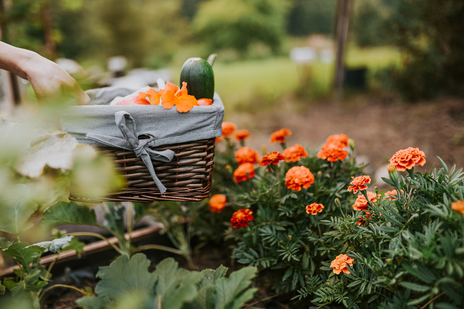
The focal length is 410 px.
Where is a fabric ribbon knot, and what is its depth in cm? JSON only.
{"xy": [134, 144], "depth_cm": 82.4}
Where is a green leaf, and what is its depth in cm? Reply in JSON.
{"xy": [125, 277], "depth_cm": 78.4}
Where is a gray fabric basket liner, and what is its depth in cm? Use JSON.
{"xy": [144, 120], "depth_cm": 83.0}
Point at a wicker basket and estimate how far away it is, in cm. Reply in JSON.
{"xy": [171, 174], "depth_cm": 87.0}
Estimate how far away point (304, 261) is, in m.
0.960
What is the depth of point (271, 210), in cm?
107.3
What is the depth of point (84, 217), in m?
1.078
